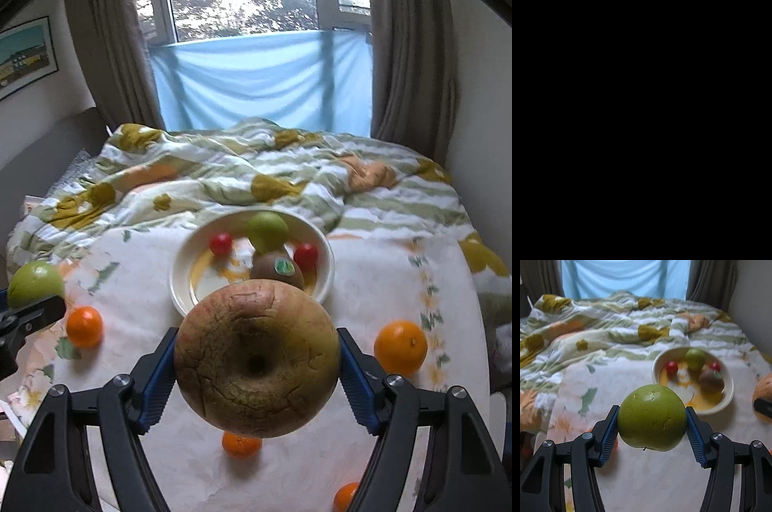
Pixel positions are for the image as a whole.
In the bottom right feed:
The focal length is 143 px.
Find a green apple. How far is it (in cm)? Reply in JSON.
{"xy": [652, 417], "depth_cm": 8.4}
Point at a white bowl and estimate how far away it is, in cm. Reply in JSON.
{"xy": [729, 397], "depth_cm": 27.5}
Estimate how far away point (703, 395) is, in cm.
30.8
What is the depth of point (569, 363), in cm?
59.6
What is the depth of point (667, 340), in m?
0.650
